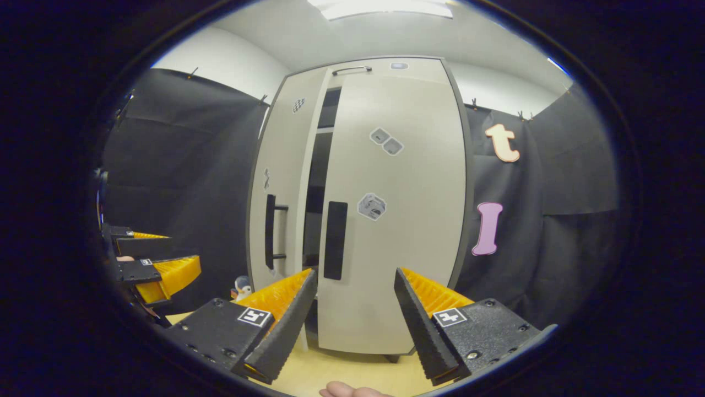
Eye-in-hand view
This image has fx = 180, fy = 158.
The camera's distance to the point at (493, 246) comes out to 62.2 cm.
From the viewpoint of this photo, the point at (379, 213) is 25.0 cm away.
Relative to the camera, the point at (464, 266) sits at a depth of 67.8 cm.
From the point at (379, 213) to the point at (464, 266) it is 73.8 cm.
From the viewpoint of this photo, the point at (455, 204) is 23.8 cm away.
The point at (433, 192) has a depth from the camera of 24.2 cm.
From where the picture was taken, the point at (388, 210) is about 24.9 cm away.
